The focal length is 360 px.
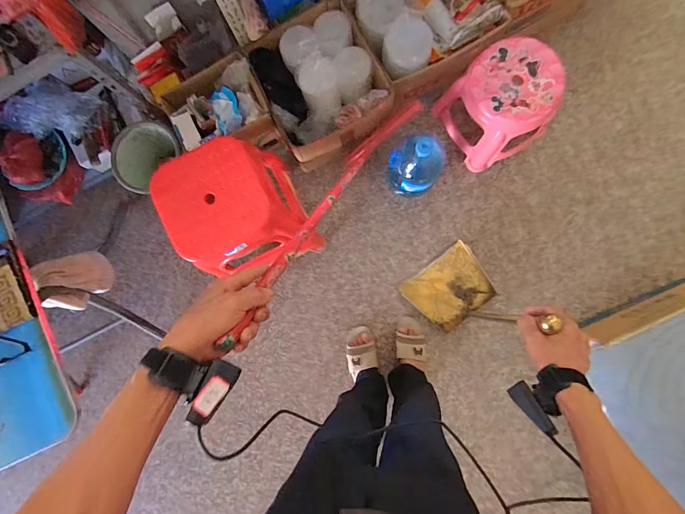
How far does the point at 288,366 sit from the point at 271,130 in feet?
2.718

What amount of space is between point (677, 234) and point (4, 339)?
1814mm

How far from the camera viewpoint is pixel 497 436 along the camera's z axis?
4.003ft

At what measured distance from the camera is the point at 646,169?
125.8 cm

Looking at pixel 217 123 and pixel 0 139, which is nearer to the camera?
pixel 217 123

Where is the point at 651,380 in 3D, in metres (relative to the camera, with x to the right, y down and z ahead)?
(0.855, 0.344, 1.051)

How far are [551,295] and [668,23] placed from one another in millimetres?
1012

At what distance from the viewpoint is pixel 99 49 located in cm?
115.4

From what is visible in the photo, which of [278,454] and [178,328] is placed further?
[278,454]

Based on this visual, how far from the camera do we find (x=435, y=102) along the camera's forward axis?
1223 mm

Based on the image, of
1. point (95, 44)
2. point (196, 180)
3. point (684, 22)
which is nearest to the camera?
point (196, 180)

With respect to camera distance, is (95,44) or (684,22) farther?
(684,22)

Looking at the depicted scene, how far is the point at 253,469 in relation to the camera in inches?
49.06

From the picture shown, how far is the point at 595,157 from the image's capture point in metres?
1.274

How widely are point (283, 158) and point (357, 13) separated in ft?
1.645

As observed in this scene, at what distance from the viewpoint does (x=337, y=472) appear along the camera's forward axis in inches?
21.75

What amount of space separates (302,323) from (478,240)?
2.232 feet

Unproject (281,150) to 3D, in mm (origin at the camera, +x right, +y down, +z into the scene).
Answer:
(-223, -385, 1287)

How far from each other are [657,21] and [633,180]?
56.2 cm

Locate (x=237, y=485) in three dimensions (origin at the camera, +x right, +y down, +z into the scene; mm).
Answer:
(-372, 803, 1259)

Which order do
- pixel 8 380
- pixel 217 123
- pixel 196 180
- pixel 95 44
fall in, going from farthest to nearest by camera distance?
pixel 95 44 → pixel 217 123 → pixel 196 180 → pixel 8 380

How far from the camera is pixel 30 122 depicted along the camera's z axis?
116.7 cm

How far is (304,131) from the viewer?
1.215m
